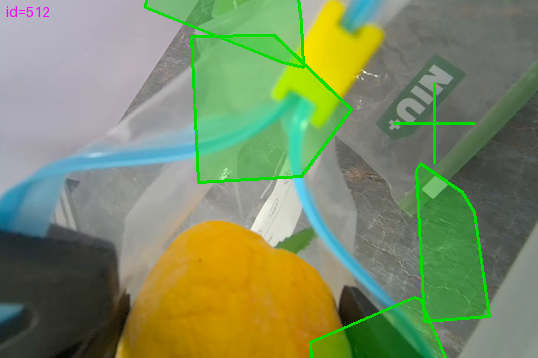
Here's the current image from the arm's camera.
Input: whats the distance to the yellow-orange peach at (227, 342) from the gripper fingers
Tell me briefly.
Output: About 2.8 cm from the yellow-orange peach at (227, 342).
